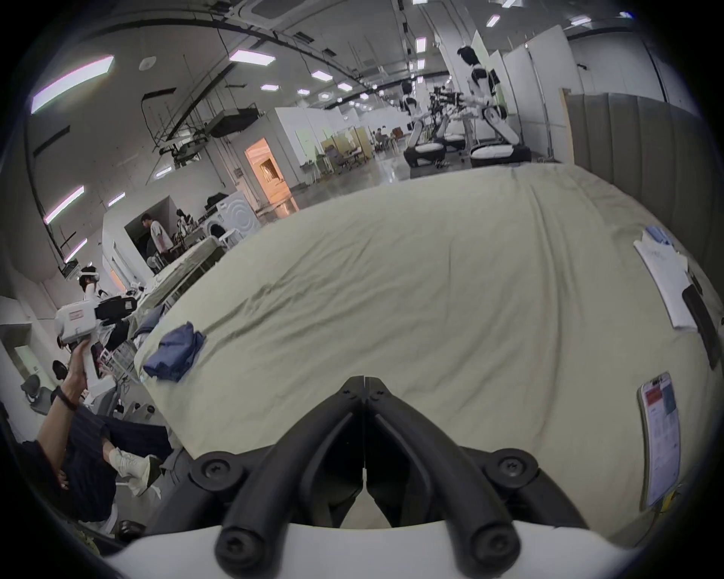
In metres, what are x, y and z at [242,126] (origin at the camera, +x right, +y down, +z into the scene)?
(-4.002, -5.501, 5.072)

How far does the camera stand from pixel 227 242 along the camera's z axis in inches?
87.74

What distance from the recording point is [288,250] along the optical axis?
681 mm

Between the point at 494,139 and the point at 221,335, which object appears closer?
the point at 221,335

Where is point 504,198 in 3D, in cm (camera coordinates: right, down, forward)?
(39.1, -25.0, 46.8)

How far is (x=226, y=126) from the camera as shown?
14.569 feet

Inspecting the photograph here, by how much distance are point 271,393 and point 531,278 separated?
0.417m

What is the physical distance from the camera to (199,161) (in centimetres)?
519.9

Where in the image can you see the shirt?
[174, 352]

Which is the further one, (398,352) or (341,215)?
(341,215)

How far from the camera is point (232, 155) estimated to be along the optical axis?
5971mm

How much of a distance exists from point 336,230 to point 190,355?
0.554m

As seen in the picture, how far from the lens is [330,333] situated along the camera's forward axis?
12.65 inches

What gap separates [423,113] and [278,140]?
5352 mm

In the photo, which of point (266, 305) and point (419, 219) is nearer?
point (266, 305)

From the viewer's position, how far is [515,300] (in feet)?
0.793

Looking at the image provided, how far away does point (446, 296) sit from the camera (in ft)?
0.970

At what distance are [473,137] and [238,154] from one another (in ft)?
25.455
